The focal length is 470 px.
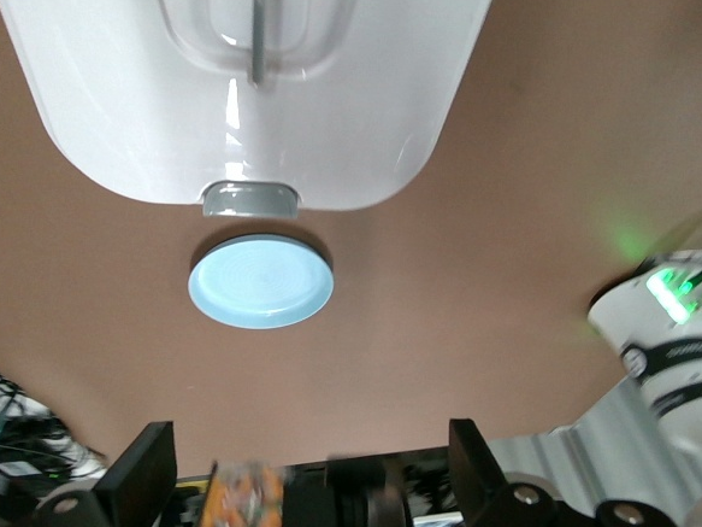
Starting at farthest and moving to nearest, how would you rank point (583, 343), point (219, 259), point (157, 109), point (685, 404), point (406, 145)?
point (583, 343) > point (685, 404) > point (219, 259) > point (406, 145) > point (157, 109)

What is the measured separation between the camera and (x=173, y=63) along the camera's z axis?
9.41 inches

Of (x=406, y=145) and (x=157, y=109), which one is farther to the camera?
(x=406, y=145)

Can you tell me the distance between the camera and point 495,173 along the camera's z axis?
0.534 meters

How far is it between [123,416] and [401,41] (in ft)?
2.886

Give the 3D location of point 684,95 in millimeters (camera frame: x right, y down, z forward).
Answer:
(350, -176, 488)

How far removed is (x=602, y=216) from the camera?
61.7 cm

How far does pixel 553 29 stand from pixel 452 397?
77.6 centimetres

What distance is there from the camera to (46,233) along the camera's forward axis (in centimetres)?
51.2

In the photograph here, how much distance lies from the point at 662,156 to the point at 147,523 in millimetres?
631

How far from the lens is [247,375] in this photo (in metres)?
0.817

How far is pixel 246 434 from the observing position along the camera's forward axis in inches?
40.20

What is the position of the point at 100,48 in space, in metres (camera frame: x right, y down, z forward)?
(-0.125, -0.107, 0.228)

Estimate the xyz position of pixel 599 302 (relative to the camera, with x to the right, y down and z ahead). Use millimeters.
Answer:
(404, 63, 762)

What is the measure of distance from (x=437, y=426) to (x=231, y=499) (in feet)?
3.250

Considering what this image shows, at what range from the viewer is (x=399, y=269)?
0.645 m

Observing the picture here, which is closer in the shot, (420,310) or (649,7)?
(649,7)

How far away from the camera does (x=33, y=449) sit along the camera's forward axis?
2.818 feet

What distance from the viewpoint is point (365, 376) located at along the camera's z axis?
87.9cm

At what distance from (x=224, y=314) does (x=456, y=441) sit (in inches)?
21.93

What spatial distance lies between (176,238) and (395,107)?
0.360 meters

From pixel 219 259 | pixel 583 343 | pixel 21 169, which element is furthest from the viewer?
pixel 583 343
